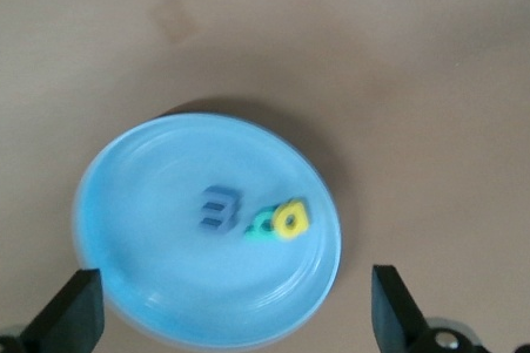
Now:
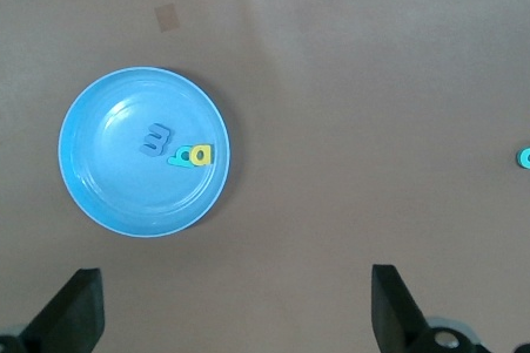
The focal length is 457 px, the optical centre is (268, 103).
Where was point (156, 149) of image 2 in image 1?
[222, 224]
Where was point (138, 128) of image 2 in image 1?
[186, 197]
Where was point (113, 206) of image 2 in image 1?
[186, 310]
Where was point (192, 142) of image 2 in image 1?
[272, 201]
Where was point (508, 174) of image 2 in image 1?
out of view
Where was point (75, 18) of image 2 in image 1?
[38, 59]
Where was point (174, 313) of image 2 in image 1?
out of view
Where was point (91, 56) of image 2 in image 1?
[81, 111]
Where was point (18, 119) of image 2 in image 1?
[19, 220]
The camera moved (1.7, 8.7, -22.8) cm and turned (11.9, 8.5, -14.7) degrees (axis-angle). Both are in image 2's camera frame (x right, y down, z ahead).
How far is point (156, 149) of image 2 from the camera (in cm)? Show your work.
Same point in image 1: (222, 224)
Lens distortion: small
Without the rotation = (222, 224) rotated by (-11.9, -8.5, 14.7) degrees = (100, 311)
Shift in y = 311 - 149 = 162 px
Pixels from centre = 311 - 103 = 208 px
Depth = (focal length · move down - pixels from centre · move ahead) / shift = (457 · 8.7 - 208 · (-22.8)) / 162 = (3975.9 - (-4742.4)) / 162 = 8718.3 / 162 = 53.8 cm
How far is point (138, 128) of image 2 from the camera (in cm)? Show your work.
Same point in image 1: (186, 197)
Lens distortion: small
Without the rotation = (186, 197) rotated by (-11.9, -8.5, 14.7) degrees = (69, 271)
Shift in y = 271 - 128 = 143 px
Pixels from centre = 271 - 103 = 168 px
Depth = (focal length · move down - pixels from centre · move ahead) / shift = (457 · 8.7 - 168 · (-22.8)) / 143 = (3975.9 - (-3830.4)) / 143 = 7806.3 / 143 = 54.6 cm
